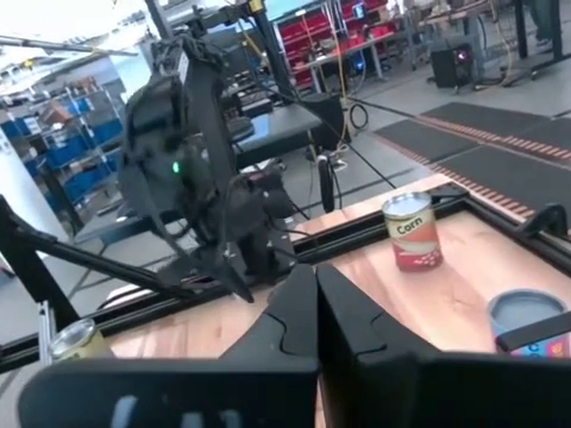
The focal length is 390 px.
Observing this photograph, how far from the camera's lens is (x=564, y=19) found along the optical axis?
5069 mm

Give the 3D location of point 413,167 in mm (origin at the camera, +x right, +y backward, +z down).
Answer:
(1071, -3281, -393)

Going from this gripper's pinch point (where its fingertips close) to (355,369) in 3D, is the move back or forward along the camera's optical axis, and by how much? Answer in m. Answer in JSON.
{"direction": "back", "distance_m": 0.042}

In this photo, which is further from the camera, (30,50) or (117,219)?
(30,50)

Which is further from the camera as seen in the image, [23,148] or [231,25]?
[23,148]

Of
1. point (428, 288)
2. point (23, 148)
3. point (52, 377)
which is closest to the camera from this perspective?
point (52, 377)

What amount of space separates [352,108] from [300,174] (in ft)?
6.795

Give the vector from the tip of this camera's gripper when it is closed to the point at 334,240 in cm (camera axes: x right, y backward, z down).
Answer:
(8.4, -60.1, 3.0)

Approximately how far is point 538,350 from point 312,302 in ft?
1.183

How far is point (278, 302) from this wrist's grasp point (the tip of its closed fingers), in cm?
3.2

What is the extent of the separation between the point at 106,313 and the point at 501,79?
199.33 inches

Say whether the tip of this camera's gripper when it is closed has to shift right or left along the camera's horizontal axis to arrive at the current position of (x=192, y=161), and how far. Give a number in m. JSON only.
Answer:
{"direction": "left", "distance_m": 0.114}

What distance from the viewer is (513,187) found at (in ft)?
8.077

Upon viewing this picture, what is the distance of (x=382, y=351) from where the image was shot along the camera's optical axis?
0.200 ft

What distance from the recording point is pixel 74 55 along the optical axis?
436.6 centimetres

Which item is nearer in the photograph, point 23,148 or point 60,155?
point 23,148

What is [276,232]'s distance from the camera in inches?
28.89

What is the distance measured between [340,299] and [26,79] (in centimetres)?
515.6

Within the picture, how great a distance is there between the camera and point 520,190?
2392mm

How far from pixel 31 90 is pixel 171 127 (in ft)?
15.702

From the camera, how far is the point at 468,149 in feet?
10.660

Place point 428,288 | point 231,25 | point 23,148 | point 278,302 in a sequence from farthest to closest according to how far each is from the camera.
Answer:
1. point 23,148
2. point 231,25
3. point 428,288
4. point 278,302

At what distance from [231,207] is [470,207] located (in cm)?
42.7

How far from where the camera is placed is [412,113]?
4819 millimetres

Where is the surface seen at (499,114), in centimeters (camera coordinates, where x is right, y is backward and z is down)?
(203.6, -374.7, -94.8)

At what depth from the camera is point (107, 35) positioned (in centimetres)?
434.0

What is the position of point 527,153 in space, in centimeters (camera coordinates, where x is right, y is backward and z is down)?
(173.6, -282.0, -43.1)
